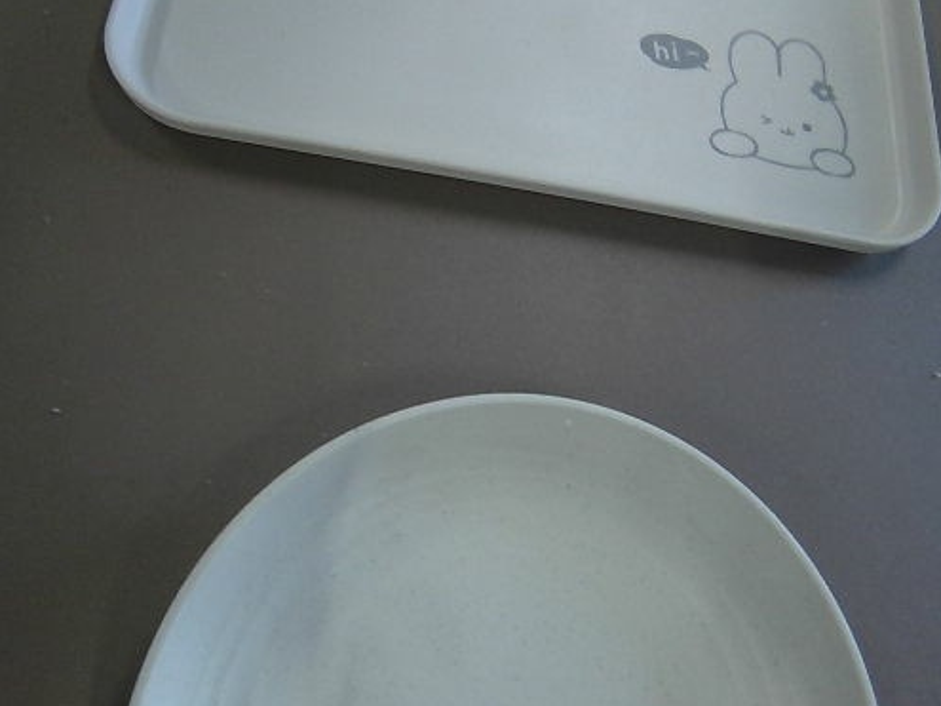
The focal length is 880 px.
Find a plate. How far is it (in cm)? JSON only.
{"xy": [512, 594], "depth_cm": 26.0}
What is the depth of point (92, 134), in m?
0.289
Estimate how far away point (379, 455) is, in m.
0.248
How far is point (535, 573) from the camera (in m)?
0.263
